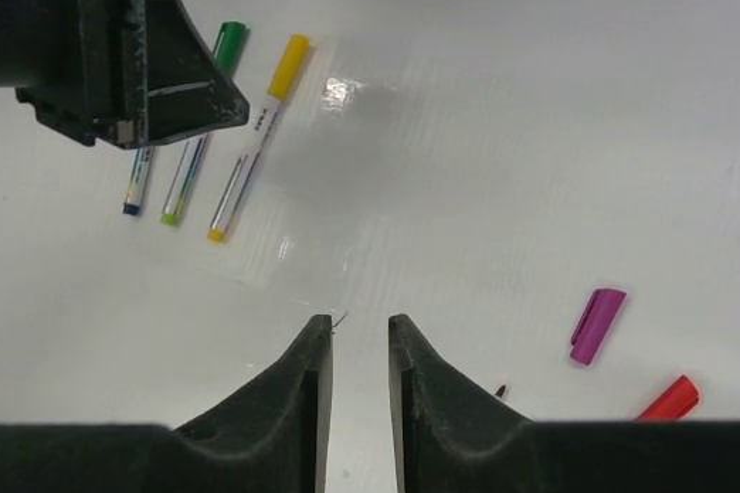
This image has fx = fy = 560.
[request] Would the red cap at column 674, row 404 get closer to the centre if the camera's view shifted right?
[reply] yes
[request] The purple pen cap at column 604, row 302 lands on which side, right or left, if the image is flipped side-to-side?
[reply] left
